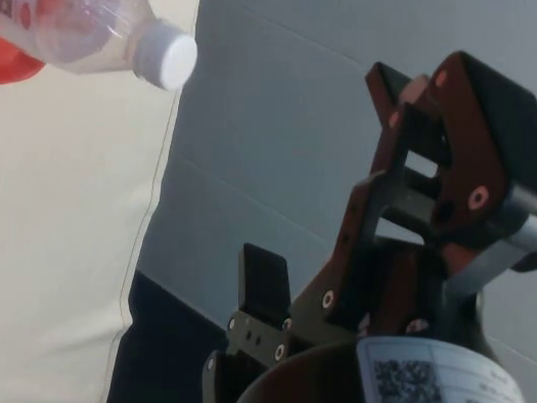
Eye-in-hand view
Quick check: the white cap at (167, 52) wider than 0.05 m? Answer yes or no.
no

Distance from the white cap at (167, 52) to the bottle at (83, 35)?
roughly 0.045 m

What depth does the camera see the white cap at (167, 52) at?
roughly 0.317 m

